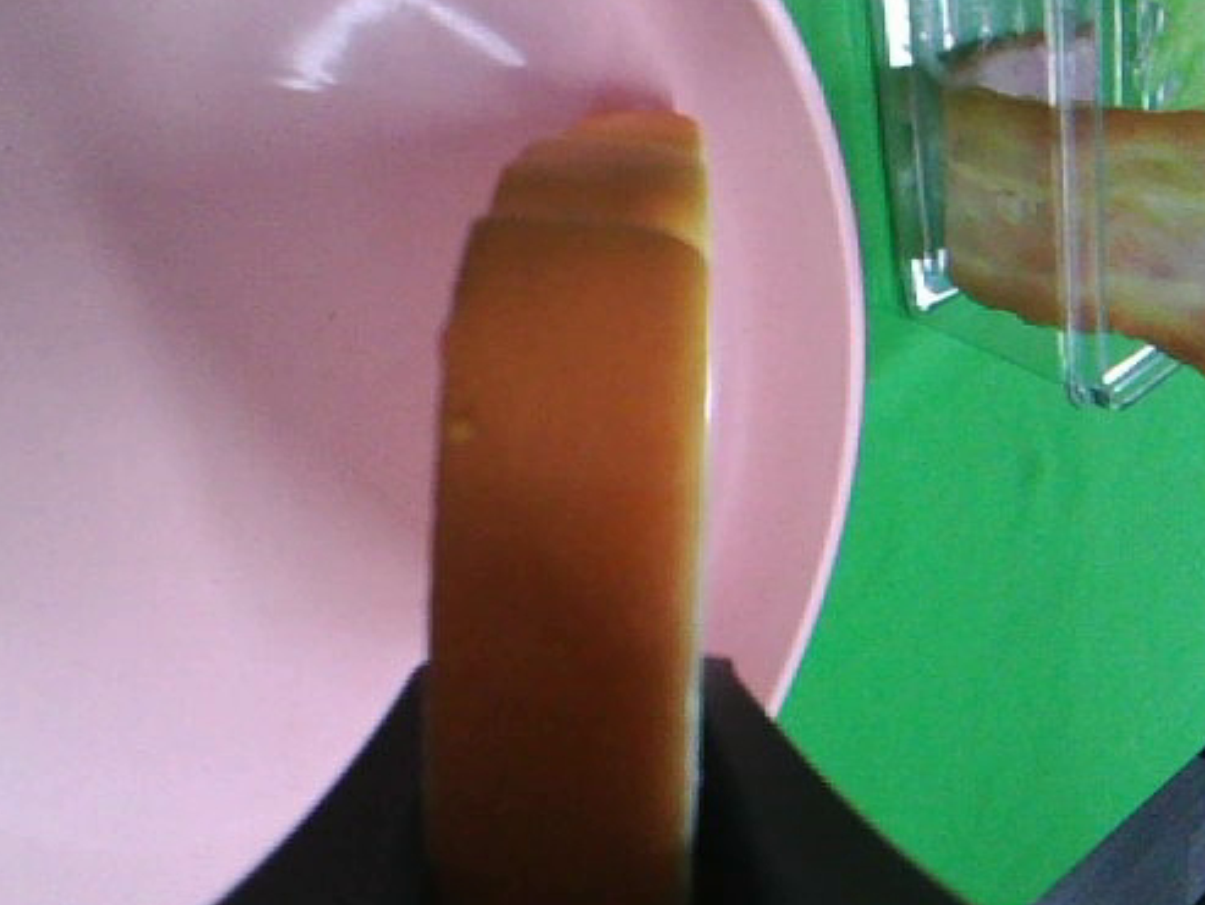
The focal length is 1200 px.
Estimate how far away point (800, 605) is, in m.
0.224
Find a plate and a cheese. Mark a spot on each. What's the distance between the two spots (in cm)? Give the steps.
Plate: pixel (140, 162), depth ≈ 15.9 cm
Cheese: pixel (575, 341), depth ≈ 7.5 cm
Gap in the image plane ≈ 6.3 cm
Depth gap = 15.9 - 7.5 = 8.4 cm
Distance = sqrt(gap in the image plane^2 + depth gap^2) = sqrt(6.3^2 + 8.4^2) = 10.5 cm
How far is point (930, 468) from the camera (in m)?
0.286
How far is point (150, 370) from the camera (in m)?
0.169
